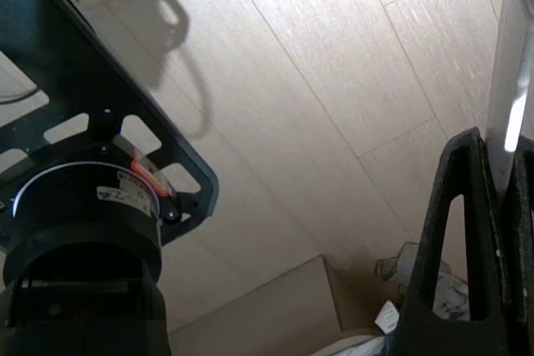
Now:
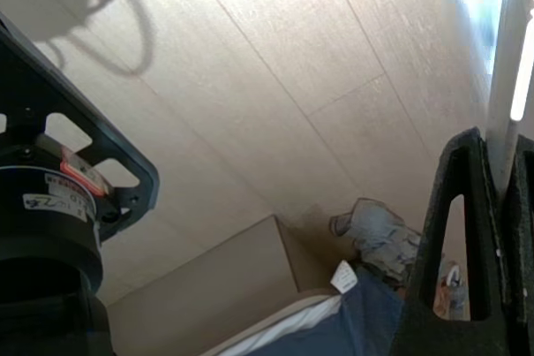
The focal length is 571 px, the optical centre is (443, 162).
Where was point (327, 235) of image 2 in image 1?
[373, 279]
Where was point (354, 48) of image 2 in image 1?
[406, 91]
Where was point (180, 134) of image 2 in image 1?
[237, 170]
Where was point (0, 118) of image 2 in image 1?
[83, 118]
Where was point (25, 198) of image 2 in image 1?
[98, 190]
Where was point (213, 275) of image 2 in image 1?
[259, 312]
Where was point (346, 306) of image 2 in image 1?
[389, 348]
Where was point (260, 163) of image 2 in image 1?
[311, 202]
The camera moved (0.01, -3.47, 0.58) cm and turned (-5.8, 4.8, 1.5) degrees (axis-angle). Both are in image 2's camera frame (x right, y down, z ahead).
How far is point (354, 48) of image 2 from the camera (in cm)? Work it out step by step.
Same point in image 1: (406, 91)
Lens distortion: small
With the camera's turn undone = (406, 91) rotated by (5.8, -4.8, -1.5) degrees = (354, 32)
Parallax in y = 32 - 48 = -16 px
Pixels from centre = 32 - 162 = -130 px
Depth = (focal length * move down - pixels from centre * move ahead) / parallax = (571 * (-3.47) - (-130) * 0.58) / (-16) = (-1981.37 - (-75.4)) / (-16) = -1905.97 / (-16) = 119.1 cm
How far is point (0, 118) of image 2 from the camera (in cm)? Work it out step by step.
Same point in image 1: (83, 118)
Lens distortion: small
With the camera's turn undone = (83, 118) rotated by (5.8, -4.8, -1.5) degrees = (5, 66)
Parallax in y = 66 - 118 = -52 px
Pixels from centre = 66 - 162 = -96 px
Depth = (focal length * move down - pixels from centre * move ahead) / parallax = (571 * (-3.47) - (-96) * 0.58) / (-52) = (-1981.37 - (-55.68)) / (-52) = -1925.69 / (-52) = 37.0 cm
